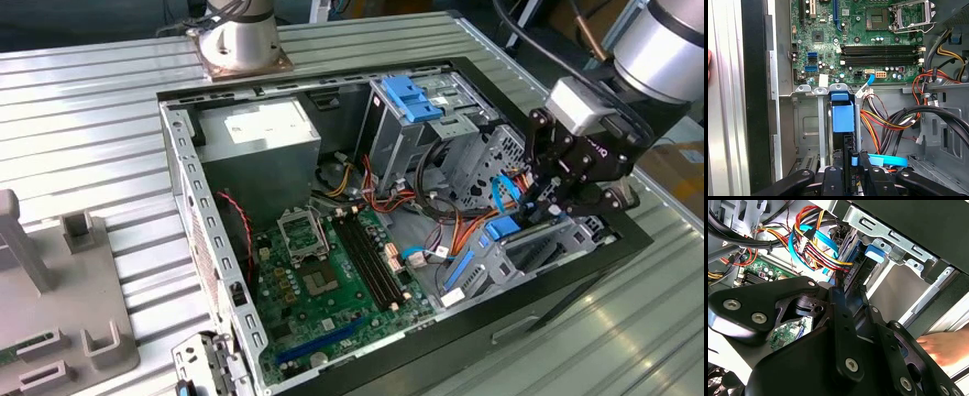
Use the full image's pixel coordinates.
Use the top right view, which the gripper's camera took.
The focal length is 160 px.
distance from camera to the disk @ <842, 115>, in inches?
About 6.3 inches.
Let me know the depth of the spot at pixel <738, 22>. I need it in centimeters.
About 31.2 centimeters.
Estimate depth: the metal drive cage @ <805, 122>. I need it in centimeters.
About 31.6 centimeters.
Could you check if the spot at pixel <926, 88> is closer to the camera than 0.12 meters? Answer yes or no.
No.
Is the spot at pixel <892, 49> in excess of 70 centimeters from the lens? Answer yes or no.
No.
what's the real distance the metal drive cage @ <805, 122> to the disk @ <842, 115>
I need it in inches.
About 6.8 inches.
